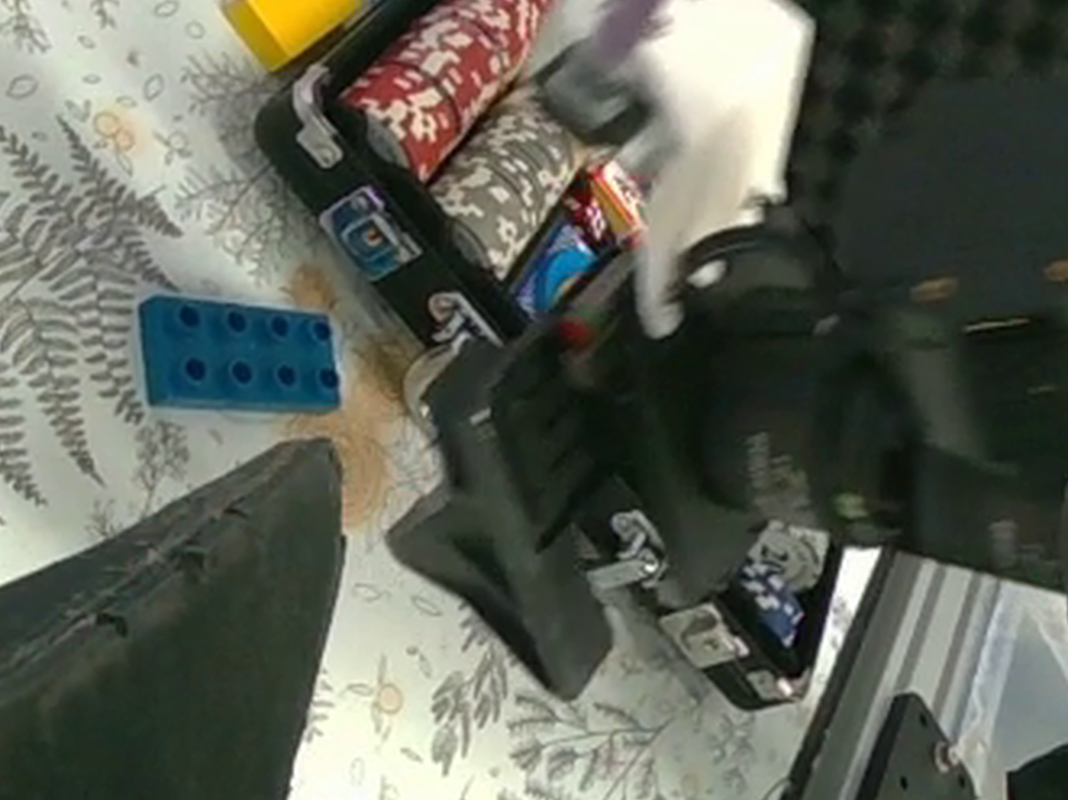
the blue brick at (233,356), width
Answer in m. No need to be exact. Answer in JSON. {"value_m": 0.03}
